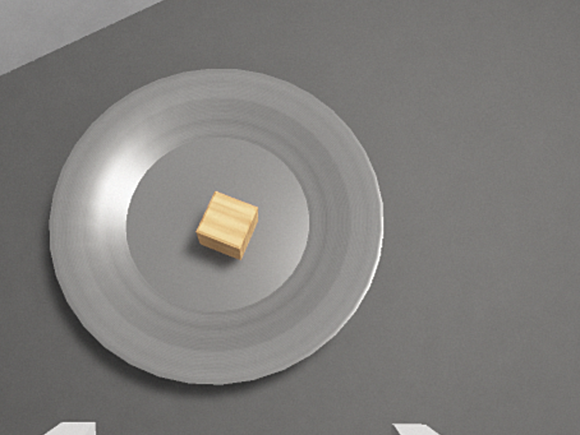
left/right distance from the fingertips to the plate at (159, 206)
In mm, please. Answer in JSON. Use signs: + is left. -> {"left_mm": 61}
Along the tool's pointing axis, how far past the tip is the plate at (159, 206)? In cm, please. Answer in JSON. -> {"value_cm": 28.8}
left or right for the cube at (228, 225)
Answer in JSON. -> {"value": "left"}
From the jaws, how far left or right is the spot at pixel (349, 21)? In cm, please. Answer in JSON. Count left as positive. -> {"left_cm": -8.4}
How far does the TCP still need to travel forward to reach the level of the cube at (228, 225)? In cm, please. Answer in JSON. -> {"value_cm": 24.8}
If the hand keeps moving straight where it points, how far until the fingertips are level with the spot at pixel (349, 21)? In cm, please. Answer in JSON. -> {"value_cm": 36.2}
